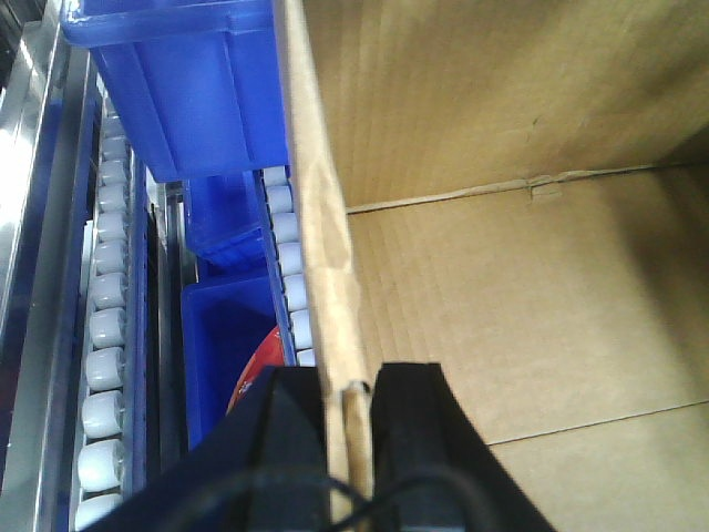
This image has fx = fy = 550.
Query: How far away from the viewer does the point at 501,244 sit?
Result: Estimated at 0.336 metres.
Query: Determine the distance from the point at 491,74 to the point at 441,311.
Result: Around 0.132 metres.
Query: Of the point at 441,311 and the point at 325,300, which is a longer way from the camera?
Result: The point at 441,311 lies farther out.
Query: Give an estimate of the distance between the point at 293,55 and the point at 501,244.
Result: About 0.240 metres apart.
